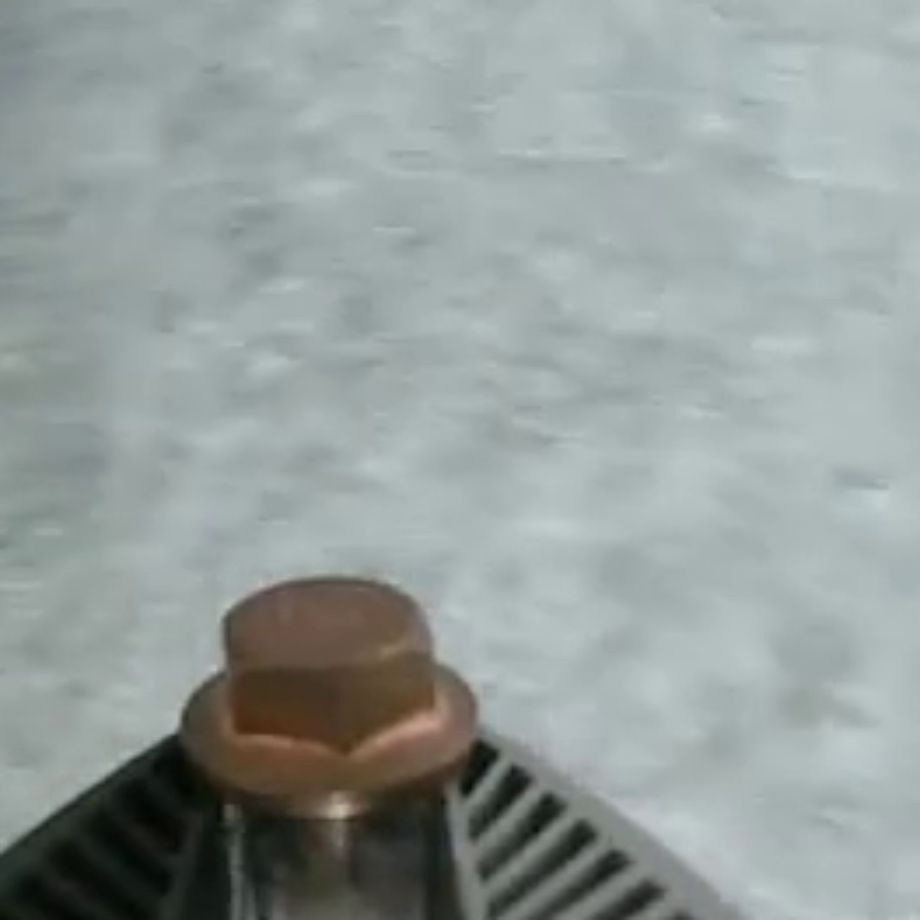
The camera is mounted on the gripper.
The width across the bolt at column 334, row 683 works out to 1.9 cm.
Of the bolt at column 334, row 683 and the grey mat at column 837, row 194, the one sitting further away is the grey mat.
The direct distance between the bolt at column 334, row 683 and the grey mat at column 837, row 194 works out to 13.8 cm.
